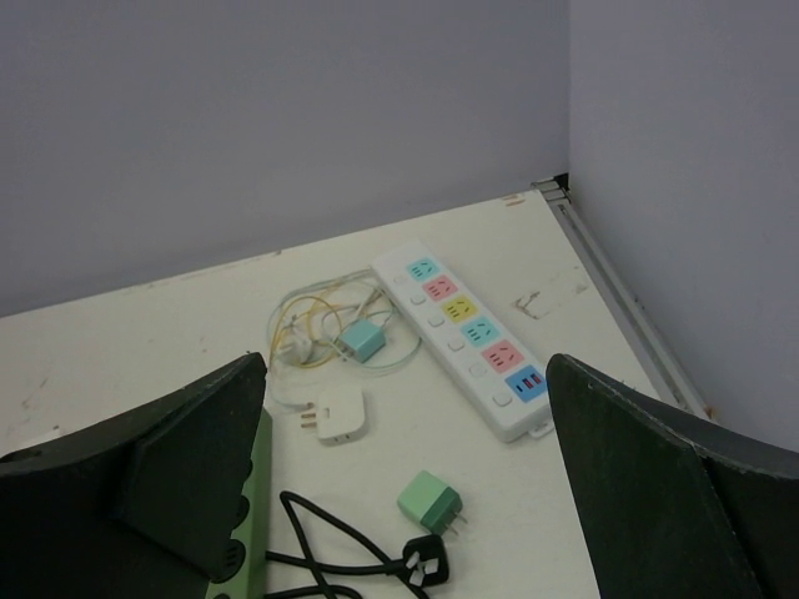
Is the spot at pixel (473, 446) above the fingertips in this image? No.
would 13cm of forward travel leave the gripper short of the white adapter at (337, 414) yes
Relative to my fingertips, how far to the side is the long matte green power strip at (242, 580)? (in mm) I'd say 135mm to the left.
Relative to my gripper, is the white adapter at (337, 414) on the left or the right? Left, that's it.
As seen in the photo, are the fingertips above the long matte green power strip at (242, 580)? Yes.
